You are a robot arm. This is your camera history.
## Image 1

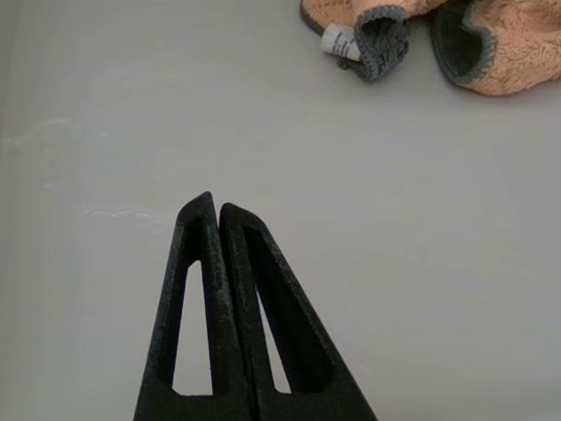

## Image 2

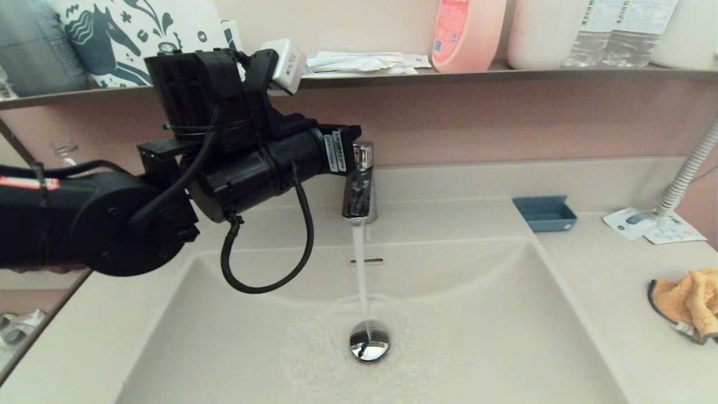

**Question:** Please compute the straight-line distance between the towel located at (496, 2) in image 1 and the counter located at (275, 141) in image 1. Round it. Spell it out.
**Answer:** five inches

